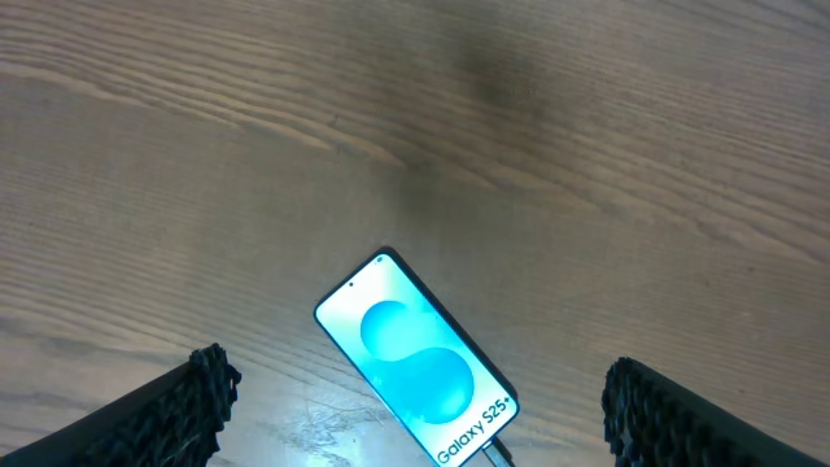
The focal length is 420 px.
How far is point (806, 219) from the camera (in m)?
0.34
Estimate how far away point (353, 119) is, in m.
0.34
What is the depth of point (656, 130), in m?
0.35
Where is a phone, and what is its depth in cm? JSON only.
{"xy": [436, 382], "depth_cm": 30.8}
